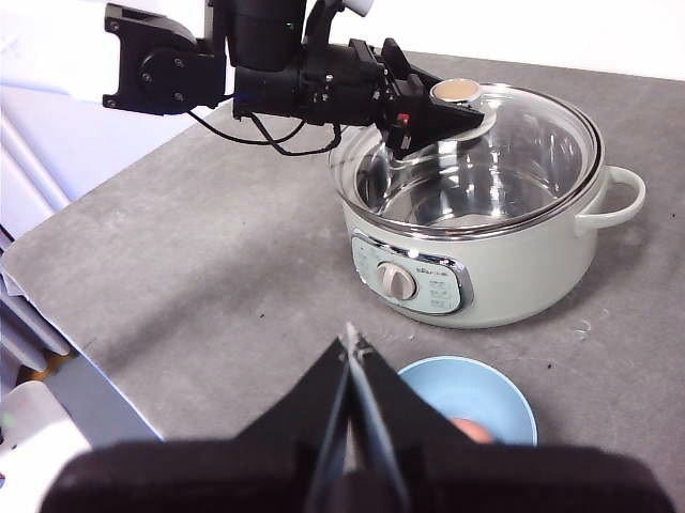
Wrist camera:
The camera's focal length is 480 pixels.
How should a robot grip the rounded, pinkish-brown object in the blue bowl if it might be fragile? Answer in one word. Gently
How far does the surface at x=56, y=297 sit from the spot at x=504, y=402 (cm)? 58.2 cm
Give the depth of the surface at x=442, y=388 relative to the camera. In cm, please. 40.4 cm
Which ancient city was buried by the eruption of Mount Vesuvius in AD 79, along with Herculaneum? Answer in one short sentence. The city was Pompeii.
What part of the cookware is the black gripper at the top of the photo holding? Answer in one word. Lid
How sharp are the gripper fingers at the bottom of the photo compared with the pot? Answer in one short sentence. The gripper fingers look blurrier than the pot.
